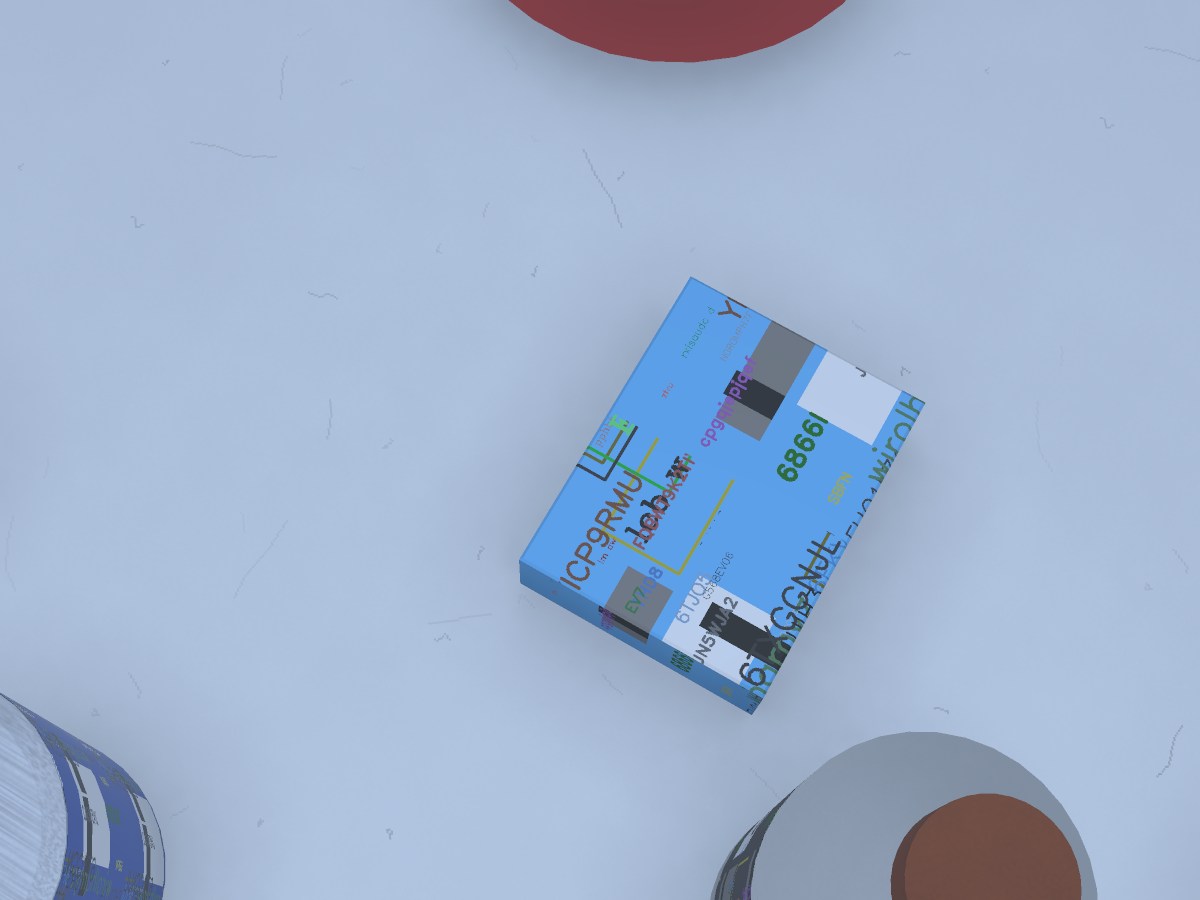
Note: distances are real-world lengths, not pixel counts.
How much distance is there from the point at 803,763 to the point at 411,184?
20.1 cm

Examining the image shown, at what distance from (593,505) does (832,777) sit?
135 millimetres

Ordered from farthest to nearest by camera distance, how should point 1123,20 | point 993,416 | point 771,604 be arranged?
point 1123,20, point 993,416, point 771,604

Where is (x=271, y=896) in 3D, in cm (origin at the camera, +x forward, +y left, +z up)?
(47.1, 8.5, -11.6)

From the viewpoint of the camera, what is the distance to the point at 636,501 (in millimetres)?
475

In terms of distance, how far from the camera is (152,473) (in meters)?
0.50

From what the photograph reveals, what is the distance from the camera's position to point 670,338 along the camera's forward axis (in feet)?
1.60

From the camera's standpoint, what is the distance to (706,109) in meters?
0.54

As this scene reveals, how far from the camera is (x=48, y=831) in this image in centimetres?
36.8

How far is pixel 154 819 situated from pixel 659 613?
14.0cm

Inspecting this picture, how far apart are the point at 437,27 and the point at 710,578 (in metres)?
0.19

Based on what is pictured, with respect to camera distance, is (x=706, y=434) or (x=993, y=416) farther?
(x=993, y=416)

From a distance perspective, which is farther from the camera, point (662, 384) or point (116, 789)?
point (662, 384)

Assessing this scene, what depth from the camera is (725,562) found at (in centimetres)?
47.1

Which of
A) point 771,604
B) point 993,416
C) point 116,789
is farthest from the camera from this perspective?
point 993,416

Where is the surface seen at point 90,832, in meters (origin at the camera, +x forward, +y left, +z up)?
(0.391, 0.110, -0.082)

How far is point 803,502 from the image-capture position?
47.7 centimetres

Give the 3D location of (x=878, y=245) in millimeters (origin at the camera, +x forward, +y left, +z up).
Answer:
(530, -81, 60)

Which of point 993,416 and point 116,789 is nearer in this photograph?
point 116,789

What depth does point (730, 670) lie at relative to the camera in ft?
1.52

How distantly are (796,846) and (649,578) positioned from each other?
0.420 feet

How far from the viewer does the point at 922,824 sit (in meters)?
0.31

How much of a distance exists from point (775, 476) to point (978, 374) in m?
0.08
